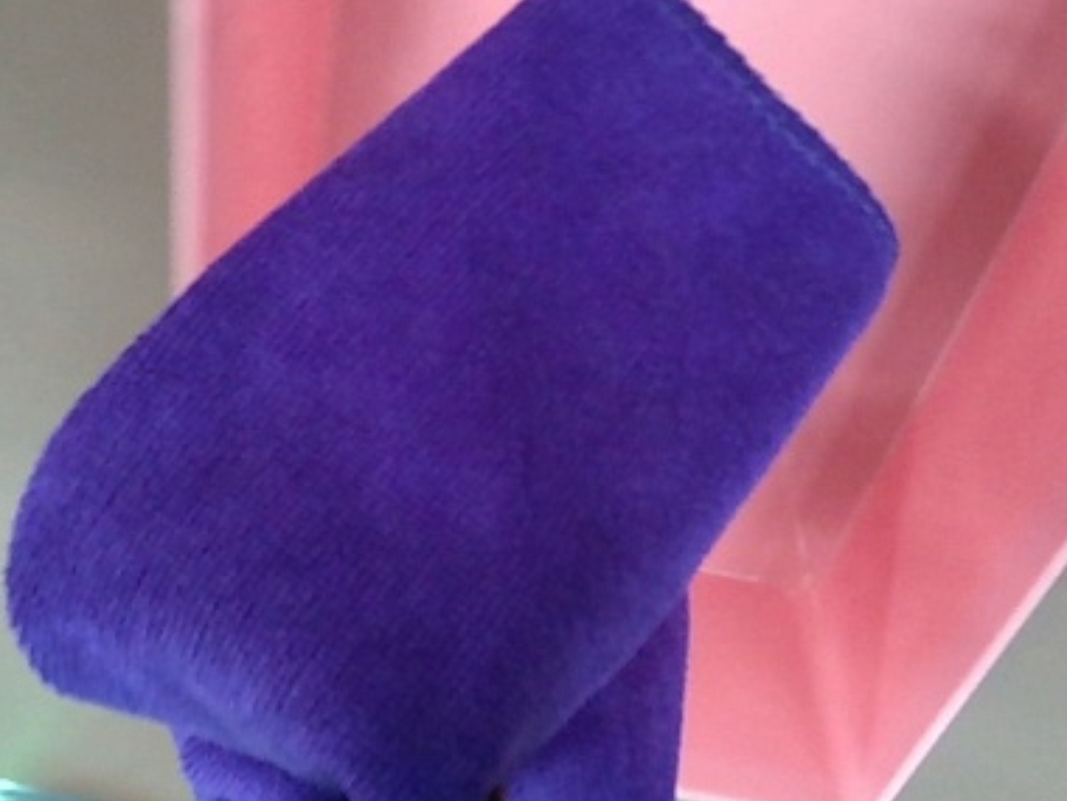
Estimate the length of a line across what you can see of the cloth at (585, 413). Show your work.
True span ≈ 12.8 cm
Edges: (200, 799), (838, 161)
Span in the image = sqrt((838 - 200)^2 + (799 - 161)^2) = 902 px
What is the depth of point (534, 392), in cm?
14.6
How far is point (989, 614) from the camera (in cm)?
31.9
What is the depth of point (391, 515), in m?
0.138
